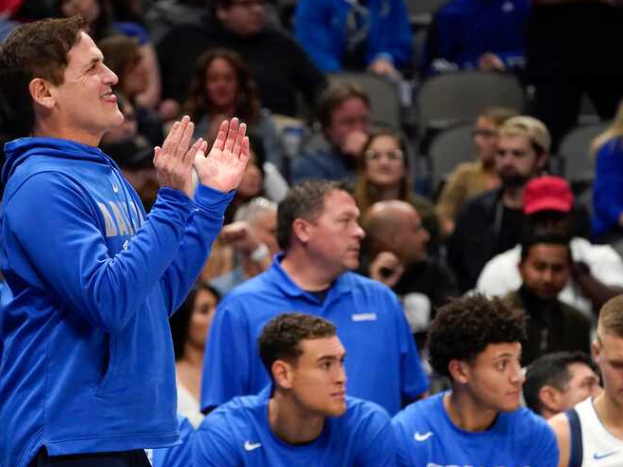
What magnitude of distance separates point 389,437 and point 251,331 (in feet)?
4.06

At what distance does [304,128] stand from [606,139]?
2497 mm

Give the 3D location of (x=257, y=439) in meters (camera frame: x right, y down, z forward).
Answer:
(-0.18, 0.70, 10.09)

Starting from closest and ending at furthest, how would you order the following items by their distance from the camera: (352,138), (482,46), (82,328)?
(82,328) → (352,138) → (482,46)

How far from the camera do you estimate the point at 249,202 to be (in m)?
15.6

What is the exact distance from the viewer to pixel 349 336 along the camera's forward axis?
1132 centimetres

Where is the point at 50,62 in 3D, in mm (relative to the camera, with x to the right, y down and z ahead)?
(-560, -368, 6379)

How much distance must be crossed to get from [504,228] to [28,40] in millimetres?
9821

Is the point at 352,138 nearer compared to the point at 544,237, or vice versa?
the point at 544,237

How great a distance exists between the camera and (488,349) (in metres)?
10.4

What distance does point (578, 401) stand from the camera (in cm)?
1180

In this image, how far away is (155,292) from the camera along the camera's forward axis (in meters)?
6.46

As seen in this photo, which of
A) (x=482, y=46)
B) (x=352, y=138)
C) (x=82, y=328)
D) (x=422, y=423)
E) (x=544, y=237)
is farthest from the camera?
(x=482, y=46)

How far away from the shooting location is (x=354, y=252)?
11422mm

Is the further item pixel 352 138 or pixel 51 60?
pixel 352 138

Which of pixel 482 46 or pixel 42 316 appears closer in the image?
pixel 42 316

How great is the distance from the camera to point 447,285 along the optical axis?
47.5 ft

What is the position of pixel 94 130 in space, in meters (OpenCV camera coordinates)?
(-0.47, -0.22, 6.48)

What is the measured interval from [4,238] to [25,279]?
127mm

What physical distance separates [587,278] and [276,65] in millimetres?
5362

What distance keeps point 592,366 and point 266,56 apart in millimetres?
7993

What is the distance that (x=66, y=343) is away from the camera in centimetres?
615

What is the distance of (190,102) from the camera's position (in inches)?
694
